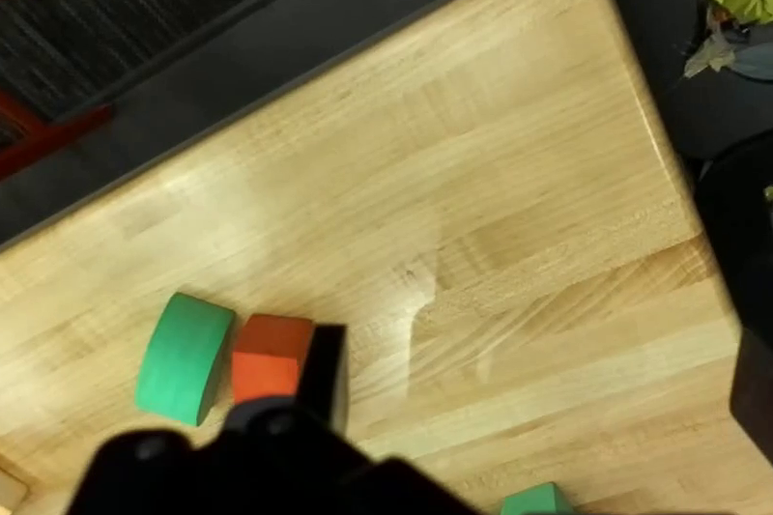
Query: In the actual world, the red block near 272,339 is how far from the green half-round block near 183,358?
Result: about 5.0cm
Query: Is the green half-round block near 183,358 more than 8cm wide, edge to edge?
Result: no
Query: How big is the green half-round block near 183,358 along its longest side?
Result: about 6.8cm
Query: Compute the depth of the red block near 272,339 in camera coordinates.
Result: about 39.0cm
